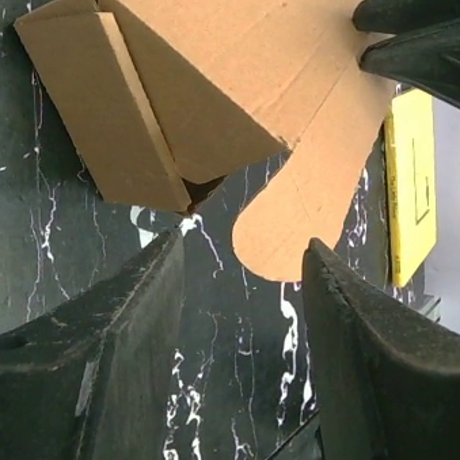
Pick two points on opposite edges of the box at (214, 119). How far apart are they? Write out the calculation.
Real size ~ 15.6 cm
Edges: (95, 181), (370, 39)
Size in pixels = sqrt((370 - 95)**2 + (181 - 39)**2) = 309 px
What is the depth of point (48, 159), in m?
0.231
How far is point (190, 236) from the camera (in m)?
0.313
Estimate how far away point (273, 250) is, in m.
0.185
